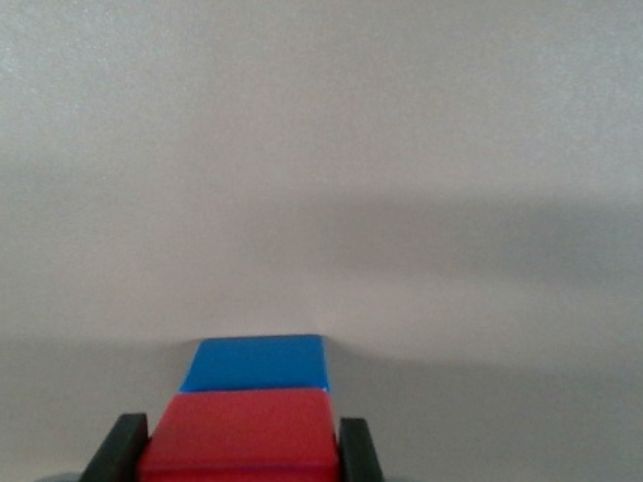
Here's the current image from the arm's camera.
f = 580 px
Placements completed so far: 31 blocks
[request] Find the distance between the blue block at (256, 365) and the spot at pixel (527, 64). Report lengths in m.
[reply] 0.149
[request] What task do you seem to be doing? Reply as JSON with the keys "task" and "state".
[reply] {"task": "handling colored blocks, possibly stacking or placing them", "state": "a red block is between the gripper fingers, next to a blue block"}
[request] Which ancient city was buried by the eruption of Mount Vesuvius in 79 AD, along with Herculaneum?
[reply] Pompeii was buried by that eruption.
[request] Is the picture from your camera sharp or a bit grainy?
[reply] It looks a bit grainy and soft, with dim, uneven light.
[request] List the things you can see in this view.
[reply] Red block, blue block, black gripper fingers, plain greyish surface
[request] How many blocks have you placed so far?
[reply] 31 blocks
